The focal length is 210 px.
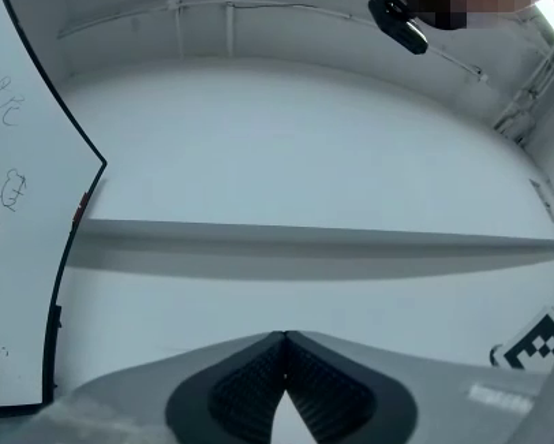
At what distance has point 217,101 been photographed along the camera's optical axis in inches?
39.39

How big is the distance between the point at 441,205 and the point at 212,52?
1.891 m

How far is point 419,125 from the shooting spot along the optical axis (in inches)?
46.64

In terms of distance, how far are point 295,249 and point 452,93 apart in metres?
2.284

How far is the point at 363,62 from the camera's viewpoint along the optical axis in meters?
1.394

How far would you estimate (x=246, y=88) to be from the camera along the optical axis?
110.5cm

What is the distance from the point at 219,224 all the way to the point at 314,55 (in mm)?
1607

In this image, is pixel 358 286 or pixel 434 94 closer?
pixel 358 286

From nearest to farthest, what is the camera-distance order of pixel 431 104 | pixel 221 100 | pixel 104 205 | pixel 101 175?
pixel 104 205 → pixel 101 175 → pixel 221 100 → pixel 431 104

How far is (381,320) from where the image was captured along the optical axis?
69.9cm

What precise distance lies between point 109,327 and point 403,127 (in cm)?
178.9

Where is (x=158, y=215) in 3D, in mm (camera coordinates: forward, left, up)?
(642, 400, 24)

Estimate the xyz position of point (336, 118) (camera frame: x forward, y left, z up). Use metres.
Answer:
(1.041, -0.325, 0.572)

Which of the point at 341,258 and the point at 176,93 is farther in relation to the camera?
the point at 176,93

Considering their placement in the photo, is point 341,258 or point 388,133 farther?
point 388,133

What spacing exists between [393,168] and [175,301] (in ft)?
3.568

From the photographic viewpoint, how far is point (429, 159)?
3.258 ft

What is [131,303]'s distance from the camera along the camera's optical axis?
62.3cm

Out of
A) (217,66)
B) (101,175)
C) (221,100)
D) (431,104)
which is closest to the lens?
(101,175)

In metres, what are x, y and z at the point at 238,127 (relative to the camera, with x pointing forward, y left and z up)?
(0.900, 0.180, 0.439)

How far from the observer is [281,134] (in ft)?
2.974

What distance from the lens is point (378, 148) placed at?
956 millimetres

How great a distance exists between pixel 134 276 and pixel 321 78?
1640 mm
